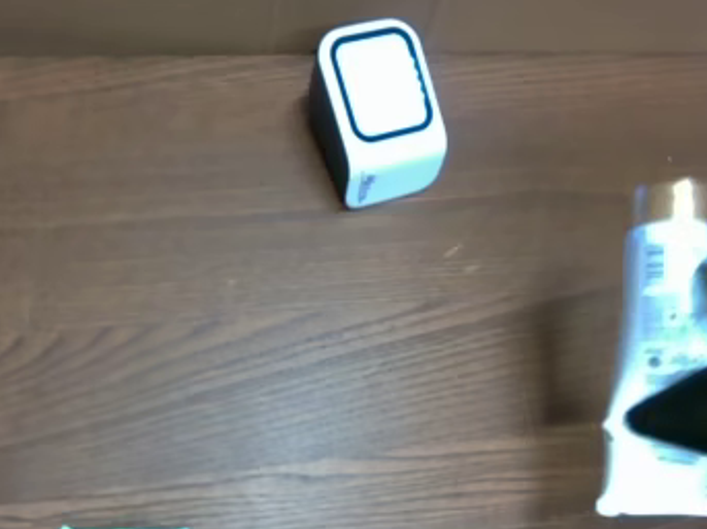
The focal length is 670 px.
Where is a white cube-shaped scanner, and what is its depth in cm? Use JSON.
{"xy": [374, 110], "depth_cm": 52.7}
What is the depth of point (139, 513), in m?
0.47
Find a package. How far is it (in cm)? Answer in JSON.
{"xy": [662, 478], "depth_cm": 42.7}
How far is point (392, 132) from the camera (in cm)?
53.2
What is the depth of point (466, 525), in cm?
51.2
